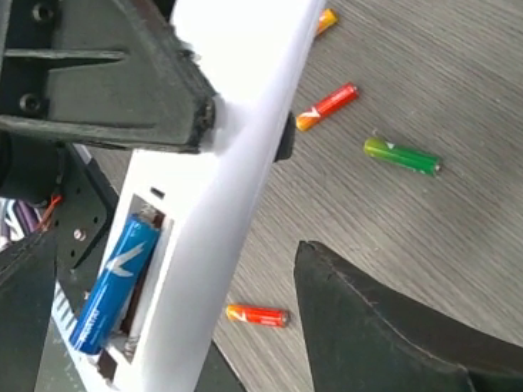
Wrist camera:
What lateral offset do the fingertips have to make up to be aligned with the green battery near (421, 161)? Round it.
0.13 m to the right
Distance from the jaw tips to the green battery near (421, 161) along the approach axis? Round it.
0.12 m
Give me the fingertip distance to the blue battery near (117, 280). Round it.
0.02 m
